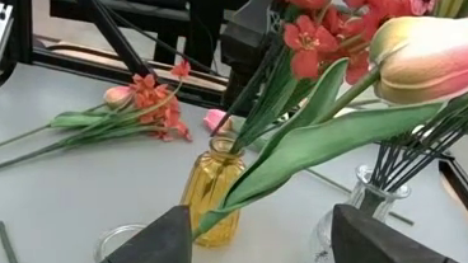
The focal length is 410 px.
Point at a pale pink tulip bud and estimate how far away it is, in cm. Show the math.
Pixel: (438, 55)
Edge pixels: (438, 18), (438, 99)
Size in the image = 99 - 18 = 81 px
Real size ~ 2.9 cm
Distance = focal length * real size / size in the image = 410 * 2.9 / 81 = 14.7 cm
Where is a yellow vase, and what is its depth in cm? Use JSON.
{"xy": [216, 170], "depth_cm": 39.7}
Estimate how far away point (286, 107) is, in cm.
32.4
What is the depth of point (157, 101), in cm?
60.0
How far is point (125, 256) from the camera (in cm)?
7.5
